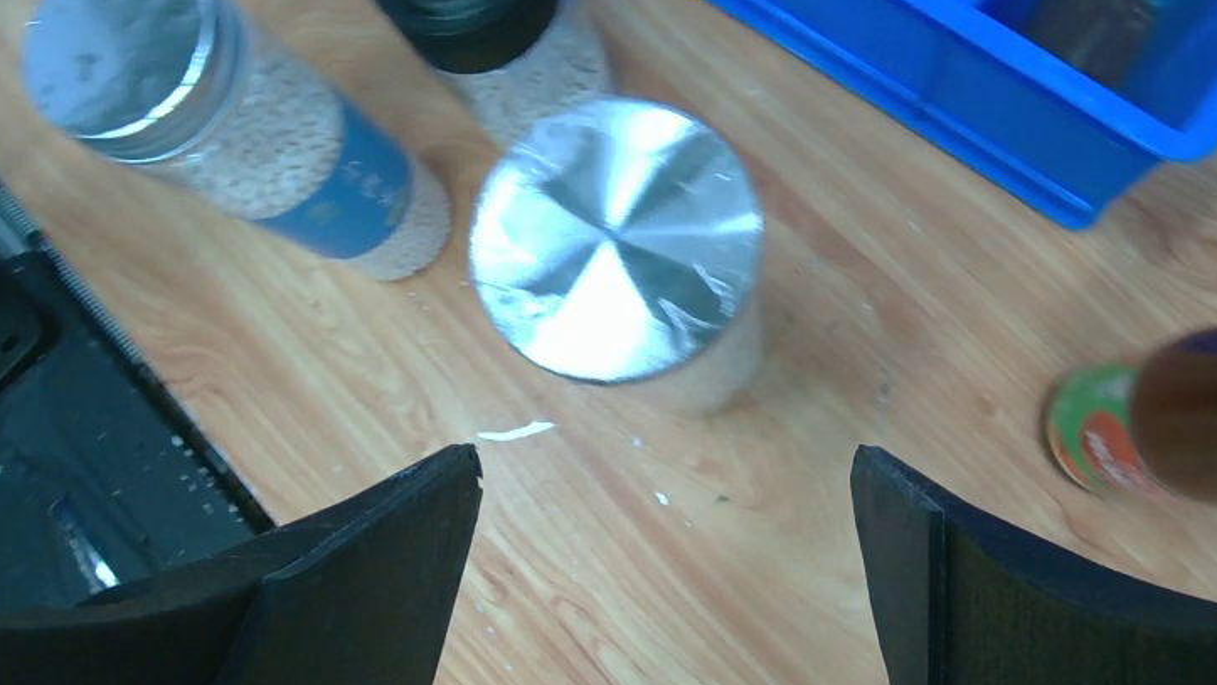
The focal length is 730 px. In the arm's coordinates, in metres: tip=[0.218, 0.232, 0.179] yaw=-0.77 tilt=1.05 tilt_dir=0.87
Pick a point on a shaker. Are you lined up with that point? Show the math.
Shaker: pixel (160, 76)
Where the gripper would land if lowered straight down: (720, 479)
Gap right in the picture ≈ -0.139 m
Gap up in the picture ≈ 0.102 m
Picture right, in the arm's axes = (cos(yaw), sin(yaw)) = (cos(-0.77), sin(-0.77)) = (0.718, -0.696)
Picture up, in the arm's axes = (-sin(yaw), cos(yaw)) = (0.696, 0.718)
Move = gap right × picture right + gap up × picture up = -0.139 × (0.718, -0.696) + 0.102 × (0.696, 0.718) = (-0.029, 0.170) m
New position = tip + move = (0.218, 0.232) + (-0.029, 0.170) = (0.189, 0.402) m
Distance to move = √((-0.029)² + 0.170²) = 0.172 m
Lined up (within 0.02 m)? 0.172 ≥ 0.02, so no
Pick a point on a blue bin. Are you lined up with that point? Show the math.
Blue bin: pixel (909, 29)
Where the gripper would land if lowered straight down: (720, 479)
Gap right in the picture ≈ 0.073 m
Gap up in the picture ≈ 0.156 m
Picture right, in the arm's axes = (cos(yaw), sin(yaw)) = (cos(-0.77), sin(-0.77)) = (0.718, -0.696)
Picture up, in the arm's axes = (-sin(yaw), cos(yaw)) = (0.696, 0.718)
Move = gap right × picture right + gap up × picture up = 0.073 × (0.718, -0.696) + 0.156 × (0.696, 0.718) = (0.161, 0.061) m
New position = tip + move = (0.218, 0.232) + (0.161, 0.061) = (0.379, 0.293) m
Distance to move = √(0.161² + 0.061²) = 0.172 m
Lined up (within 0.02 m)? 0.172 ≥ 0.02, so no
